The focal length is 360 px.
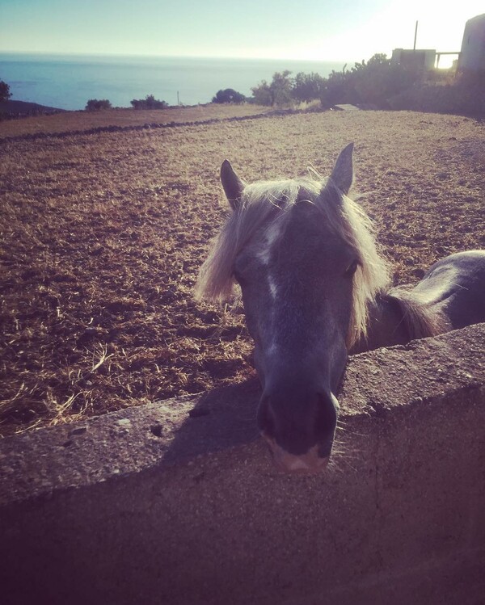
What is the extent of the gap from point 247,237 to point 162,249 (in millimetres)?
3479

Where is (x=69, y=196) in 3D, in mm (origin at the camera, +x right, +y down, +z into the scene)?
(-3714, -2268, 7785)

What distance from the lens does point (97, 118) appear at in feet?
73.8

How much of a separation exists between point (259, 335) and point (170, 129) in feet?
60.2

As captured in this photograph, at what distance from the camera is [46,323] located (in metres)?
3.69

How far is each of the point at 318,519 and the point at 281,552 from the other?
0.22 m

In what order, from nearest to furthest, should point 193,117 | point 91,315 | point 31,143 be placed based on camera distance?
point 91,315 → point 31,143 → point 193,117

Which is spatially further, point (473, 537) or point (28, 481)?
point (473, 537)

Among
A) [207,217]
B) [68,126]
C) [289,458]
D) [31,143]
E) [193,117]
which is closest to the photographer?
[289,458]

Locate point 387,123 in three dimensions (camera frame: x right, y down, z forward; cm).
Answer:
(623, -771, 1562)

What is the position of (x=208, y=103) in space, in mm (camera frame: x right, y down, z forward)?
(-3063, -18157, 33188)

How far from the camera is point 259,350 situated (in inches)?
71.3

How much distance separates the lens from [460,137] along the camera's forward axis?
11.3 m

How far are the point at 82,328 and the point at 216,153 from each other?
9.61 meters

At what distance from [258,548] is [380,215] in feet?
18.6

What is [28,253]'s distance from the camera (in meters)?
5.28

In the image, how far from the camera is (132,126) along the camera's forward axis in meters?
18.1

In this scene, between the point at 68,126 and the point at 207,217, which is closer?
the point at 207,217

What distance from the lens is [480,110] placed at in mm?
16906

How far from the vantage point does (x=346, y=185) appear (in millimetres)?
2289

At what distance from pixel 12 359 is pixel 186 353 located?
5.01ft

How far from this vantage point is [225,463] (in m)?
1.46
